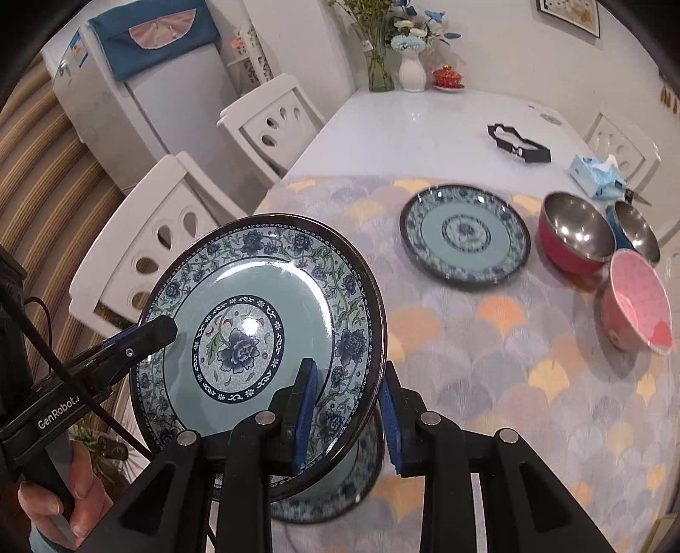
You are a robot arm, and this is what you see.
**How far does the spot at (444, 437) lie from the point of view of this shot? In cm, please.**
Estimated at 6.6 cm.

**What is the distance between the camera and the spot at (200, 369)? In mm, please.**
It's roughly 148 mm from the lens.

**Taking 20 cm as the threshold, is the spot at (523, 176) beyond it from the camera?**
Yes

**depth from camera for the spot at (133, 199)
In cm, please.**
Approximately 32.0 cm.

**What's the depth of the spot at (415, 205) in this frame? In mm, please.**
335 mm, roughly.

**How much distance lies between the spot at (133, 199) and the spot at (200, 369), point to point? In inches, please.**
About 15.0 in.

